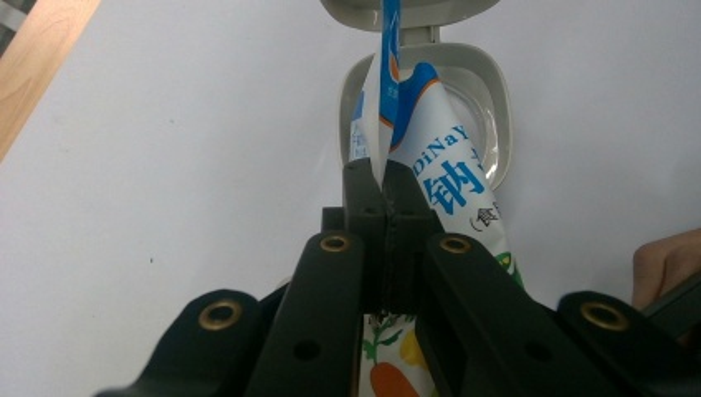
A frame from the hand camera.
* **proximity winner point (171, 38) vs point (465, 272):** Point (465, 272)
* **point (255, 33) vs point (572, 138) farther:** Point (255, 33)
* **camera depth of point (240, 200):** 11 inches
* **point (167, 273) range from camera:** 11 inches
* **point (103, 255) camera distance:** 11 inches
